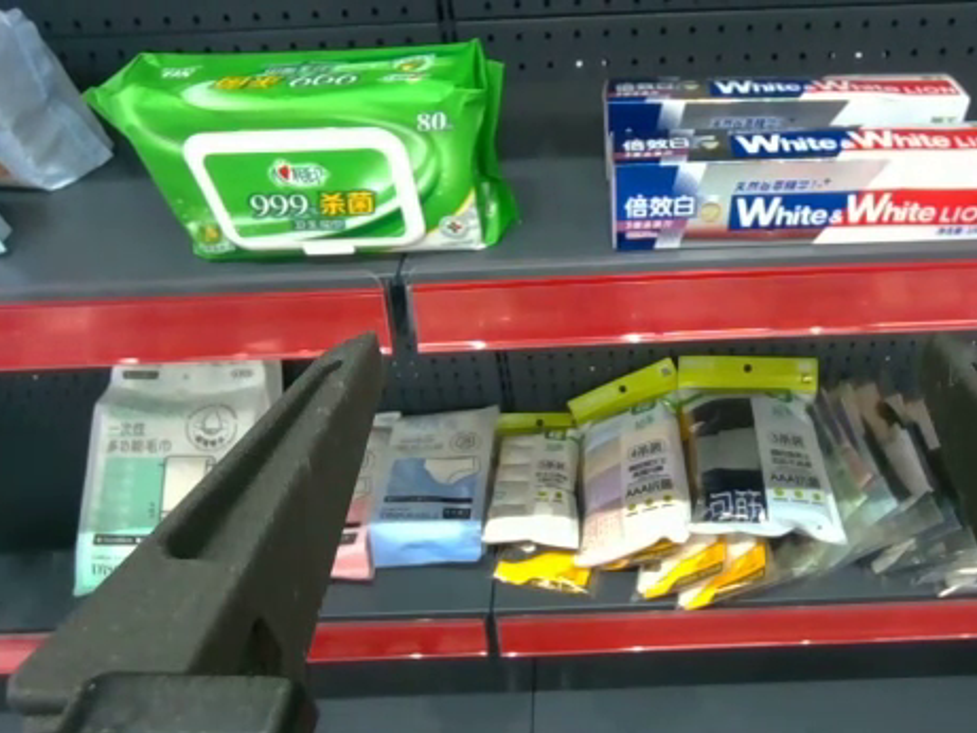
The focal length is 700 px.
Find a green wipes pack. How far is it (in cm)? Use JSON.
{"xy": [321, 151], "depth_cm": 36.7}
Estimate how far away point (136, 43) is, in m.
0.600
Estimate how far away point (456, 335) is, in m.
0.413
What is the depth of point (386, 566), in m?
0.740
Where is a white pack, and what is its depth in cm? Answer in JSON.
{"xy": [24, 134], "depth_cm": 47.8}
